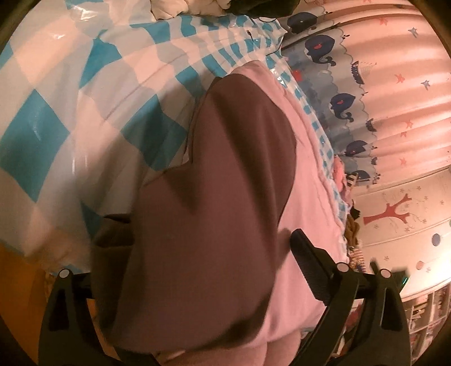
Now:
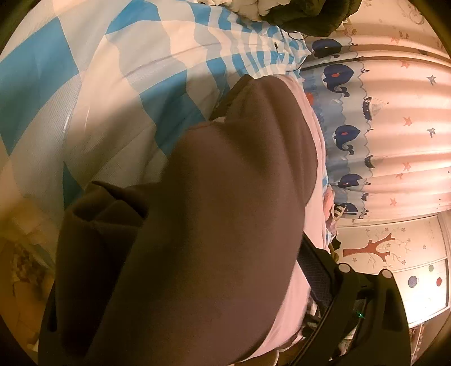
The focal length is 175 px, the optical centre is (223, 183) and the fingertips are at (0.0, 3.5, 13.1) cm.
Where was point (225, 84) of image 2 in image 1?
[201, 89]
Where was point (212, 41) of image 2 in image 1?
[178, 54]
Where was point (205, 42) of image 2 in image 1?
[170, 58]
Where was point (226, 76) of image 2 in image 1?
[200, 81]
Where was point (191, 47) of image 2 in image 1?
[157, 69]
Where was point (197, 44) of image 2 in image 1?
[163, 64]
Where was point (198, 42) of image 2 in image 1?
[164, 60]
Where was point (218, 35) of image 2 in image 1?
[183, 45]
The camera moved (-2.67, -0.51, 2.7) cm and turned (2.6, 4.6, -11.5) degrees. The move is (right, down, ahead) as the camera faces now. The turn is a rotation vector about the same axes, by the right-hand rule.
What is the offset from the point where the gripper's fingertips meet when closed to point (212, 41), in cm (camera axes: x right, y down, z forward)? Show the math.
Match in image 1: (178, 54)
Lens distortion: too large to triangulate
Depth by eye ≈ 15.1 cm
Right of the camera ≈ -1.2 cm
Down from the camera ≈ -16.3 cm
Offset = (right, down, depth) − fingertips = (-1.2, -16.3, 15.1) − (0.0, 3.5, 13.1) = (-1.2, -19.8, 2.0) cm
Is that point where the fingertips would close? no
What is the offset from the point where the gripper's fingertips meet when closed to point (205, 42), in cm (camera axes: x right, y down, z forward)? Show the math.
Match in image 1: (170, 58)
Lens distortion: too large to triangulate
Depth by eye ≈ 13.4 cm
Right of the camera ≈ -1.9 cm
Down from the camera ≈ -14.5 cm
Offset = (right, down, depth) − fingertips = (-1.9, -14.5, 13.4) − (0.0, 3.5, 13.1) = (-1.9, -18.0, 0.3) cm
Is that point where the fingertips would close? no
